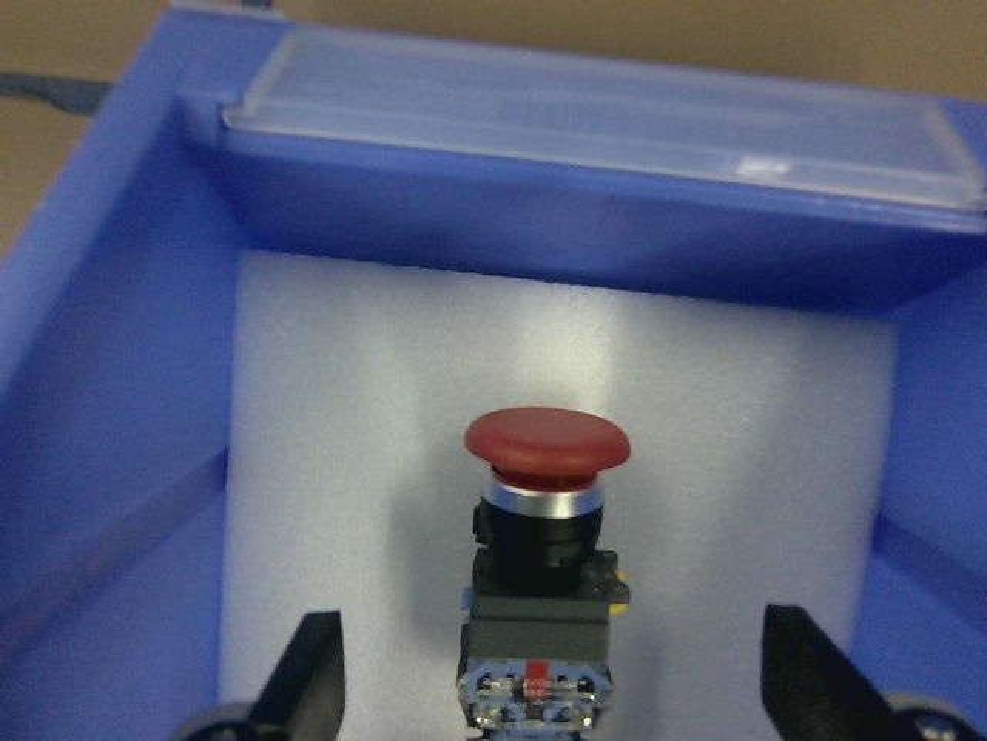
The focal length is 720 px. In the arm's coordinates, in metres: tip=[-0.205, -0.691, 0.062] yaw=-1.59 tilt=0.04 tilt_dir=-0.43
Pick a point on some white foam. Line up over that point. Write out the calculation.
White foam: pixel (751, 409)
Spot straight below the gripper: (548, 626)
Gap right in the image: about 0.057 m
Gap up in the image: about 0.043 m
Image right, in the arm's axes = (cos(yaw), sin(yaw)) = (cos(-1.59), sin(-1.59)) = (-0.019, -1.000)
Image up, in the arm's axes = (-sin(yaw), cos(yaw)) = (1.000, -0.019)
Move = gap right * image right + gap up * image up = 0.057 * (-0.019, -1.000) + 0.043 * (1.000, -0.019) = (0.042, -0.058) m
Goal = tip + move = (-0.205, -0.691) + (0.042, -0.058) = (-0.163, -0.749) m
Length of the move = sqrt(0.042^2 + (-0.058)^2) = 0.072 m
Lined up to begin with (within 0.02 m)? 0.072 >= 0.02, so no
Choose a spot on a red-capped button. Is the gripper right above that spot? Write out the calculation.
Red-capped button: pixel (540, 446)
Spot straight below the gripper: (548, 626)
Gap right in the image: about -0.001 m
Gap up in the image: about 0.040 m
Image right, in the arm's axes = (cos(yaw), sin(yaw)) = (cos(-1.59), sin(-1.59)) = (-0.019, -1.000)
Image up, in the arm's axes = (-sin(yaw), cos(yaw)) = (1.000, -0.019)
Move = gap right * image right + gap up * image up = -0.001 * (-0.019, -1.000) + 0.040 * (1.000, -0.019) = (0.040, 0.000) m
Goal = tip + move = (-0.205, -0.691) + (0.040, 0.000) = (-0.165, -0.691) m
Length of the move = sqrt(0.040^2 + 0.000^2) = 0.040 m
Lined up (within 0.02 m)? 0.040 >= 0.02, so no
